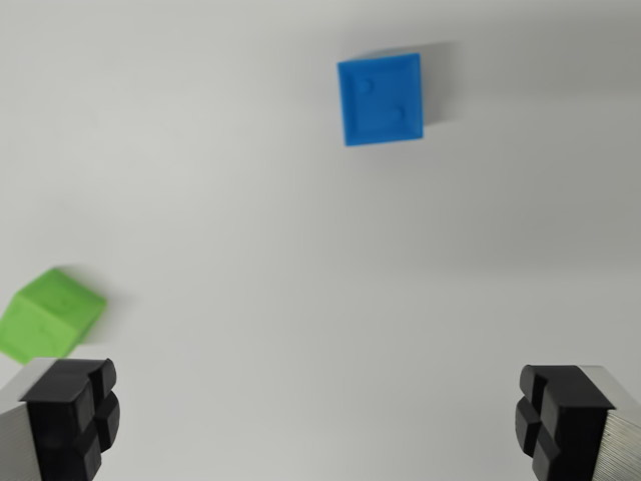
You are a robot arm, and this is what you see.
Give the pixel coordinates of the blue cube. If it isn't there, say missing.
(381, 99)

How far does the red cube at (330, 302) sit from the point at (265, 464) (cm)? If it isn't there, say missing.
missing

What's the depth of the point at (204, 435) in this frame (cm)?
about 48.7cm

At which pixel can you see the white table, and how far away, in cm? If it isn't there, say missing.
(300, 280), 43.5cm

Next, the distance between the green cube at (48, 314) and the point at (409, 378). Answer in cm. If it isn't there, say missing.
about 30.5cm

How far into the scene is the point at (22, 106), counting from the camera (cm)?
about 39.8cm

